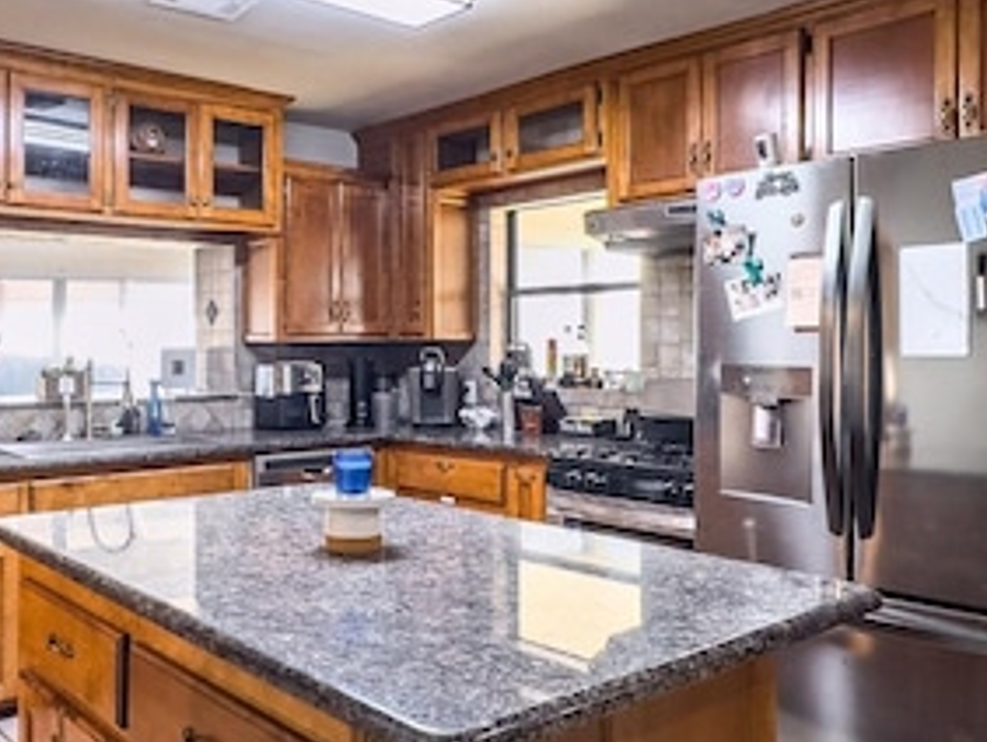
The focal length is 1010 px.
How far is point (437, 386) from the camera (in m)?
4.996
